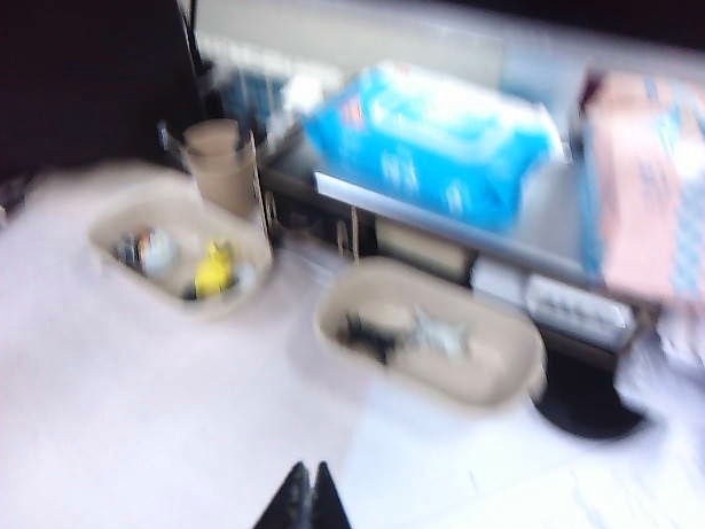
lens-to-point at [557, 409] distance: 420 mm
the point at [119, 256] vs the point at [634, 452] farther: the point at [119, 256]
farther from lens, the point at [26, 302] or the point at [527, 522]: the point at [26, 302]
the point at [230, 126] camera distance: 573 mm
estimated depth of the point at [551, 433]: 423 mm
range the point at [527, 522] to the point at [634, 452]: 111 mm
